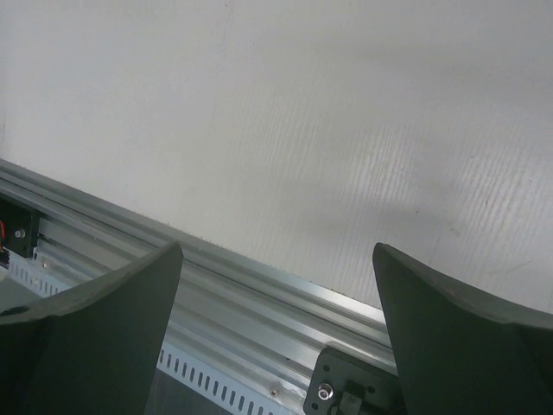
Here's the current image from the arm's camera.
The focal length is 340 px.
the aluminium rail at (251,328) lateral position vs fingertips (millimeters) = 25 left
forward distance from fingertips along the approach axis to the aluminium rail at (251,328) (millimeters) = 41
